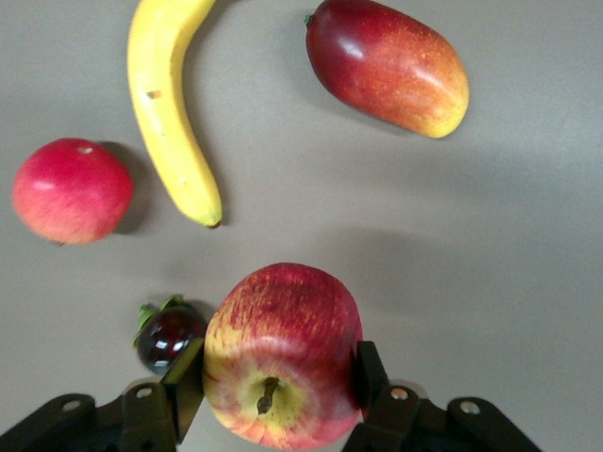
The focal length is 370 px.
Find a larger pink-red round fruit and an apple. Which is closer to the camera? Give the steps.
Larger pink-red round fruit: at (72, 187), depth ≈ 25.0 cm
Apple: at (284, 334), depth ≈ 12.9 cm
Comparison: 12.9 < 25.0
Closer: apple
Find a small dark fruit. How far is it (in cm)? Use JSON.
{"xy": [168, 325], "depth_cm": 30.1}
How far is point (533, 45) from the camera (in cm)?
26.3
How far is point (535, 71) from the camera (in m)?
0.27
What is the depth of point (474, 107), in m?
0.28
